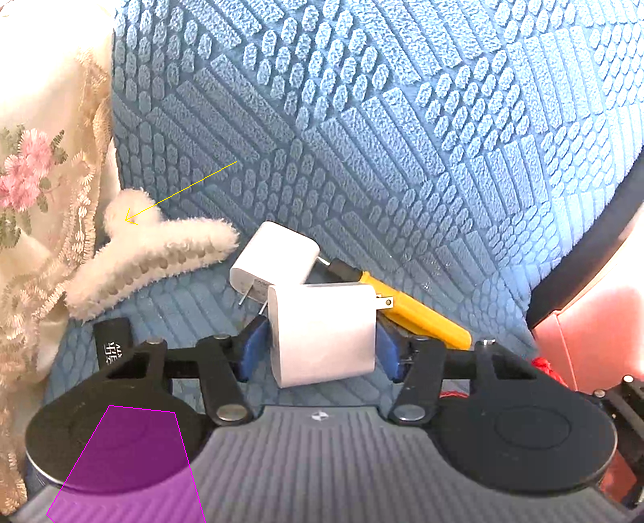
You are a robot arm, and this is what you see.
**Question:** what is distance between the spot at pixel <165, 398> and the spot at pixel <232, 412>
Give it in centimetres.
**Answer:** 1.7 cm

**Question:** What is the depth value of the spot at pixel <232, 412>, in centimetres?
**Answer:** 6.0 cm

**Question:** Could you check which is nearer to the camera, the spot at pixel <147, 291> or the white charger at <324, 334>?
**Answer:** the white charger at <324, 334>

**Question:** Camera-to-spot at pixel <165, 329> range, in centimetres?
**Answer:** 14.6 cm

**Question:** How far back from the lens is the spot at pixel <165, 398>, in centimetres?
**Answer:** 5.9 cm

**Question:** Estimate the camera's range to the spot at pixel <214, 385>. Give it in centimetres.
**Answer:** 7.1 cm

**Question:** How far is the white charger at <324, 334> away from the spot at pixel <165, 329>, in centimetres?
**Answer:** 9.1 cm

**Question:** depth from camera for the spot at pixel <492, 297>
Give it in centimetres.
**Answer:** 20.8 cm

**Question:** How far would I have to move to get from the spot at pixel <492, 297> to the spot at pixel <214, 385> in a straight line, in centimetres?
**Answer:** 21.3 cm

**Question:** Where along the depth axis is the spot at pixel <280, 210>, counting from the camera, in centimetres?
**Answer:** 20.0 cm

